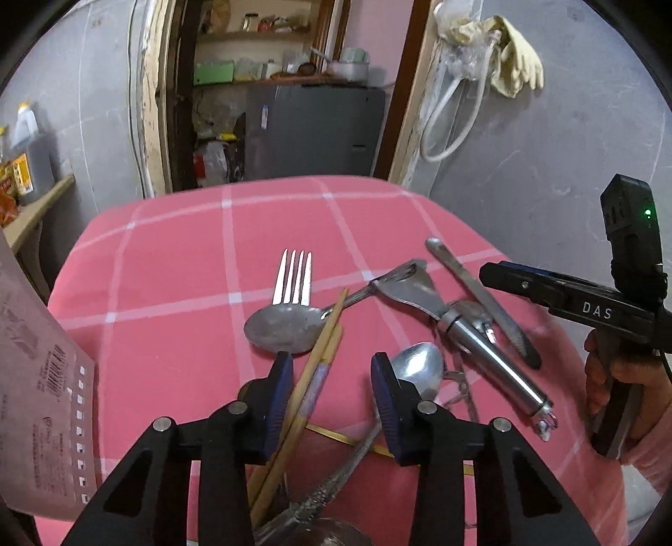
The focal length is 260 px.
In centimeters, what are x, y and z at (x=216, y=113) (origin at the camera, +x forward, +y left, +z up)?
(130.2, 77.6, 120.9)

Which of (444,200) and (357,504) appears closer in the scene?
(357,504)

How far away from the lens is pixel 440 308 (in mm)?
168

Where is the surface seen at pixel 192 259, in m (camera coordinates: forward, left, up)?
(0.180, 0.108, 0.026)

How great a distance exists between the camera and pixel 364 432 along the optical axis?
0.122 m

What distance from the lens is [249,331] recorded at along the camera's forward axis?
0.138 m

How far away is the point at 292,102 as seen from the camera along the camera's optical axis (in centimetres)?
73.6

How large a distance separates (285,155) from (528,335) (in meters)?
0.981

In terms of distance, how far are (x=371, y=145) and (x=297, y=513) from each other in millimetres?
1210

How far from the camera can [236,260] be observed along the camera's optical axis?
0.188 m

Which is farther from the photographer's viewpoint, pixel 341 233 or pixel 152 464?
pixel 341 233

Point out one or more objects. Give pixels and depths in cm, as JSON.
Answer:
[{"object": "pink checked cloth", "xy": [177, 269], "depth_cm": 17.2}, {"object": "small spoon", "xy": [420, 368], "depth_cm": 13.7}, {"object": "fork", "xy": [297, 285], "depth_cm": 17.9}, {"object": "peeler", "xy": [492, 349], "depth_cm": 13.9}, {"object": "large spoon", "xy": [282, 330], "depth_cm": 14.6}]

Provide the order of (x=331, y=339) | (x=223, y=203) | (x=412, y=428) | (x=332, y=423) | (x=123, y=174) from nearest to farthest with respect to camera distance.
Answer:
(x=412, y=428) < (x=332, y=423) < (x=331, y=339) < (x=223, y=203) < (x=123, y=174)

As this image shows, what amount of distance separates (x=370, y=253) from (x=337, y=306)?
0.227 ft

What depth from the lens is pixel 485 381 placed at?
0.142 metres

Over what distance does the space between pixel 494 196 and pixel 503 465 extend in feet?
2.401

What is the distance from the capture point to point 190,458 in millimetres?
62

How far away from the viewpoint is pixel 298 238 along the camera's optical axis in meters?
0.212
